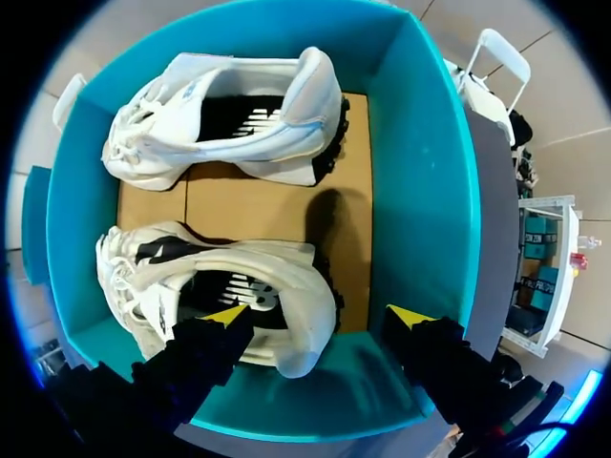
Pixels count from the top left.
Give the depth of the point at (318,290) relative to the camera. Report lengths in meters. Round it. 0.12 meters.
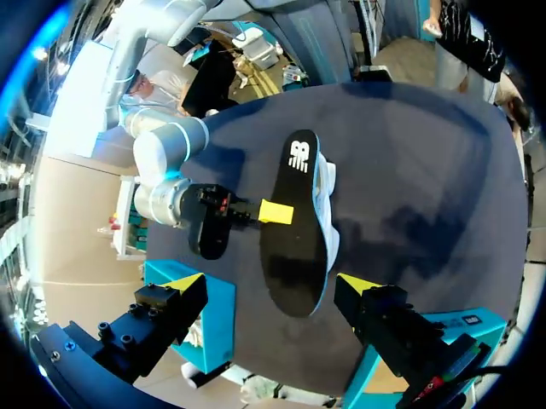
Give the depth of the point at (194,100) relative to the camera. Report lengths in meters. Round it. 0.80 meters.
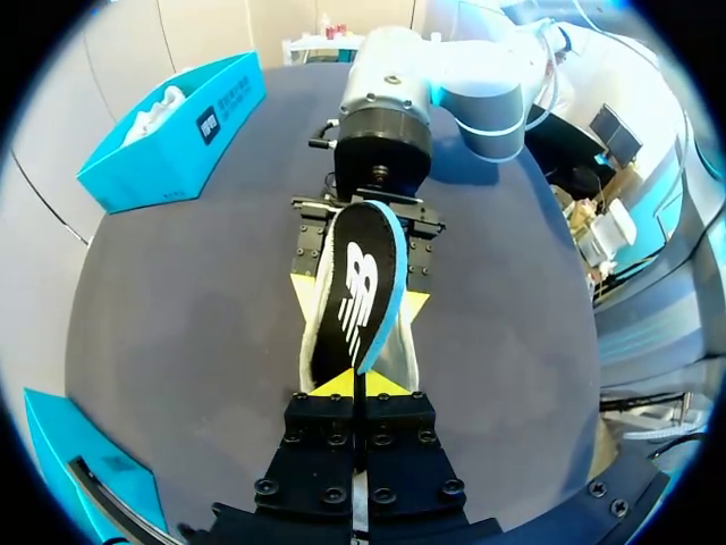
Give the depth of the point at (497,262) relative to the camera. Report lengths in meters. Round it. 0.27 meters.
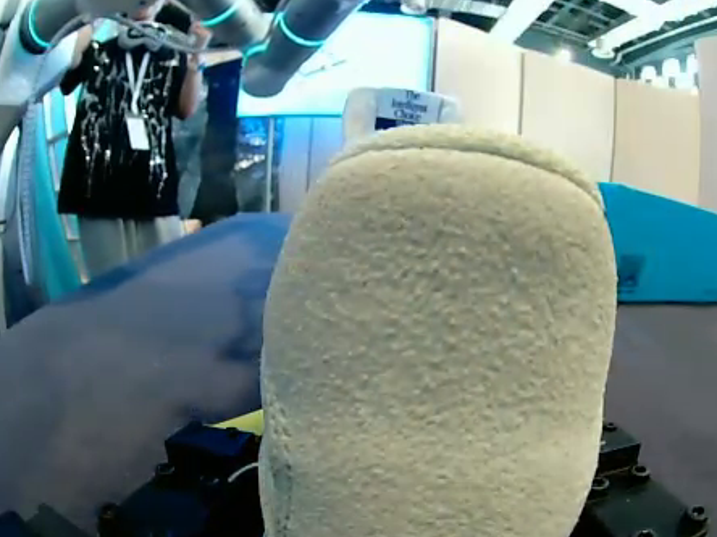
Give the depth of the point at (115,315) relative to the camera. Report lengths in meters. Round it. 0.26 meters.
